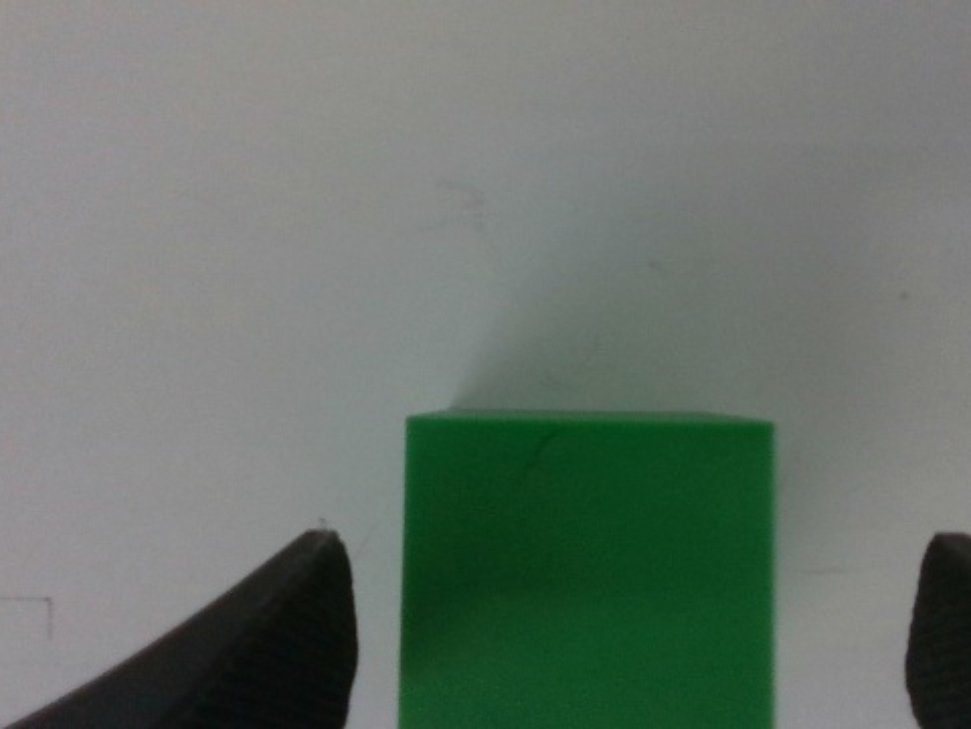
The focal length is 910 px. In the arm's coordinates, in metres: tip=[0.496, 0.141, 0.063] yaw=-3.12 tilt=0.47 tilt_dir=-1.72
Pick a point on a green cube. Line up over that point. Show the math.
Green cube: at (589, 561)
Where the gripper would land: (623, 616)
Gap right in the image ≈ -0.005 m
Gap up in the image ≈ 0.007 m
Image right, in the arm's axes = (cos(yaw), sin(yaw)) = (cos(-3.12), sin(-3.12)) = (-1.000, -0.022)
Image up, in the arm's axes = (-sin(yaw), cos(yaw)) = (0.022, -1.000)
Move = gap right × image right + gap up × image up = -0.005 × (-1.000, -0.022) + 0.007 × (0.022, -1.000) = (0.005, -0.007) m
Target = tip + move = (0.496, 0.141) + (0.005, -0.007) = (0.501, 0.134) m
Length of the move = √(0.005² + (-0.007)²) = 0.009 m
Already lined up (within 0.02 m)? 0.009 < 0.02, so yes
